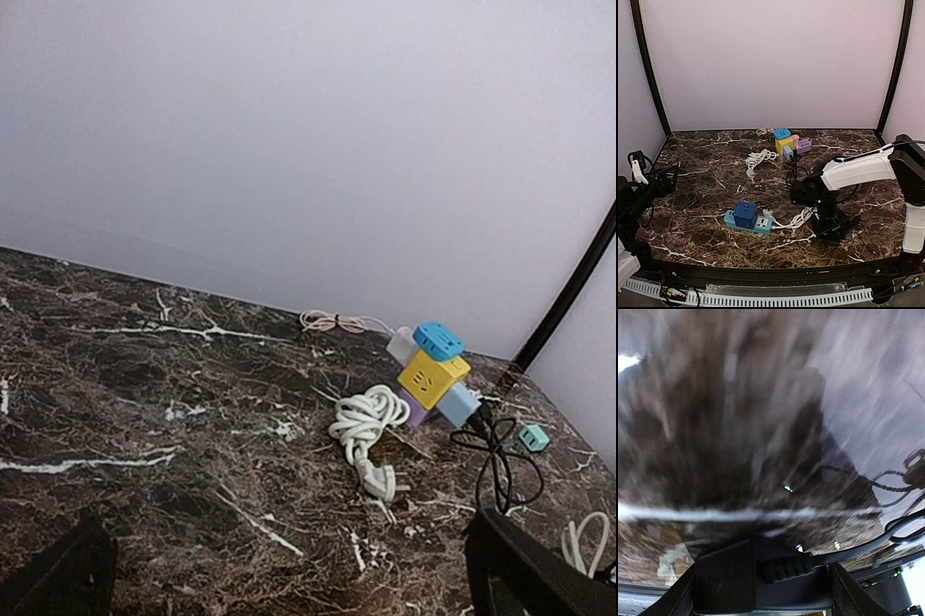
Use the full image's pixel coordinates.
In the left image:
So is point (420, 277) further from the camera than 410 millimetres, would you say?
yes
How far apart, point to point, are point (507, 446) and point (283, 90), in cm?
59.4 centimetres
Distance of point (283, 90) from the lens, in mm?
513 millimetres
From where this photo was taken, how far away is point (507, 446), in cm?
60.2 centimetres
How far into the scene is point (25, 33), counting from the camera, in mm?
363 millimetres
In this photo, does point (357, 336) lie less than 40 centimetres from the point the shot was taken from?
no
